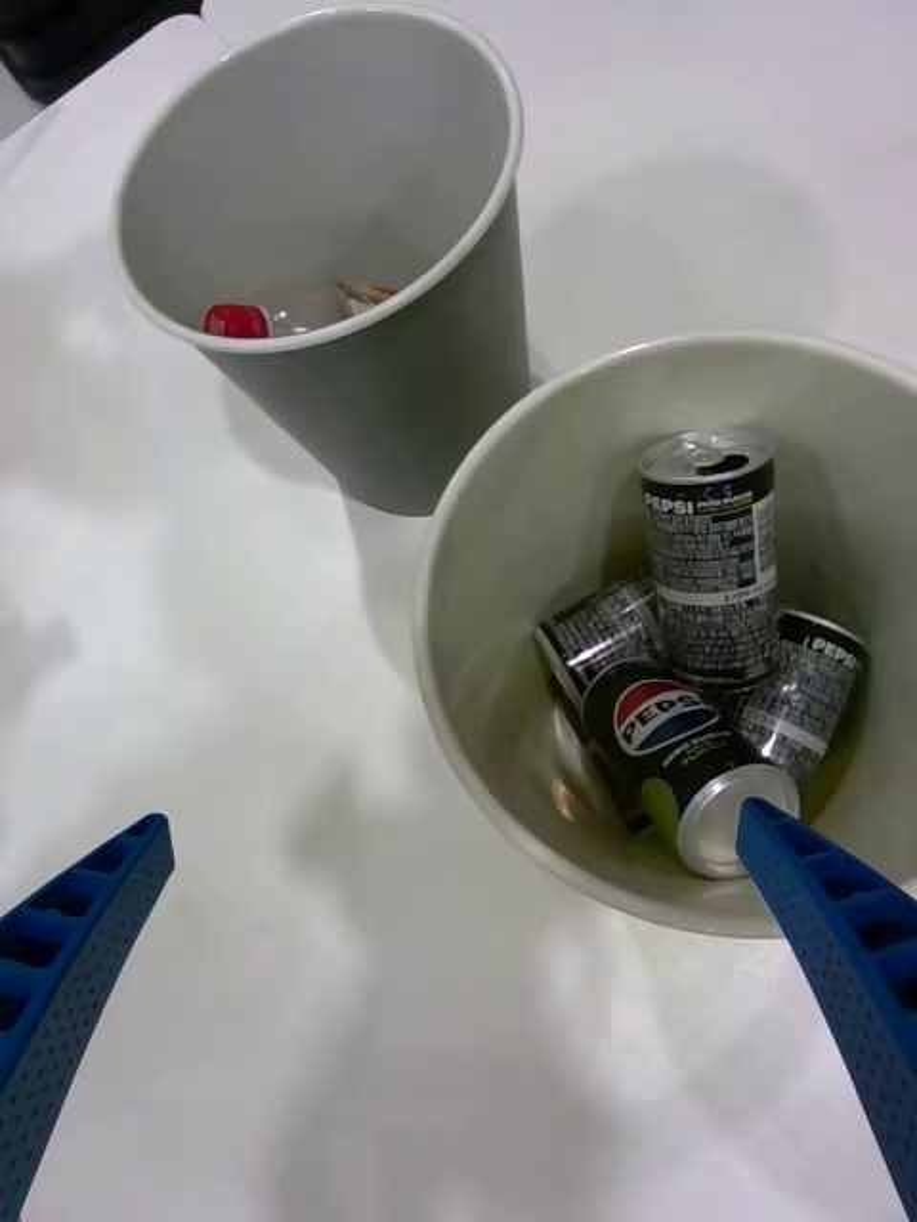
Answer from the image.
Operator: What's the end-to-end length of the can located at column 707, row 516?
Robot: Around 0.113 meters, longest side.
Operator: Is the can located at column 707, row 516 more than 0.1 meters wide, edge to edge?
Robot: nope
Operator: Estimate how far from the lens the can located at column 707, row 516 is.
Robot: I'd say 0.296 meters.
